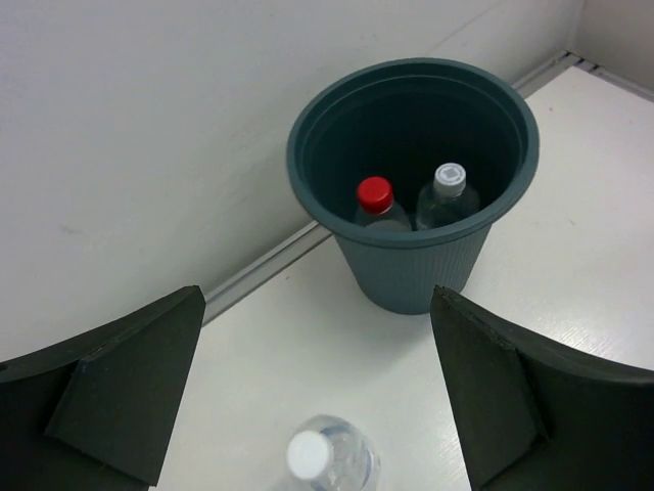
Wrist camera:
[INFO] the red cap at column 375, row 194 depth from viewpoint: 36.6cm
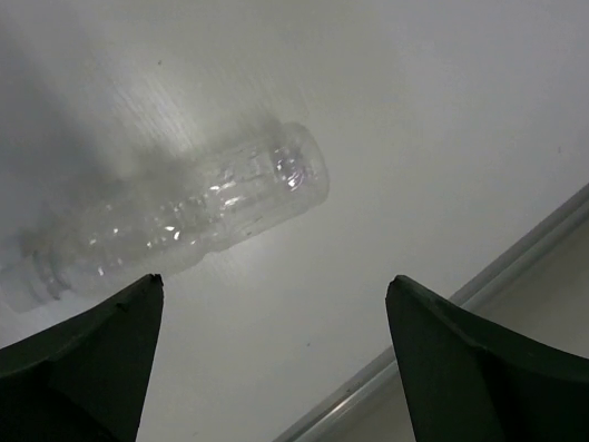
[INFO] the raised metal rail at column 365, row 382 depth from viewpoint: 41.7cm
